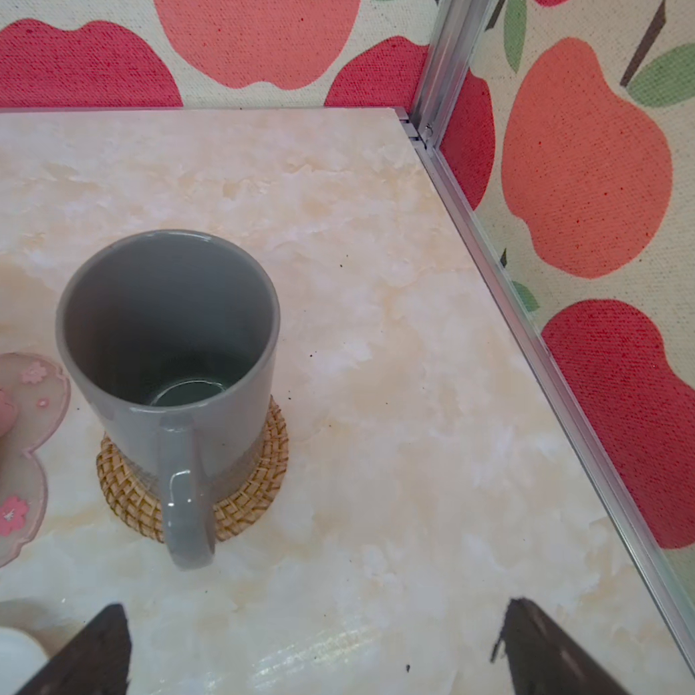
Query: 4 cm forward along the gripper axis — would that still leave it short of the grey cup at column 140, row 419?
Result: Yes.
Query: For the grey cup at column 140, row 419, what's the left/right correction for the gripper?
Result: Left: 0.057 m.
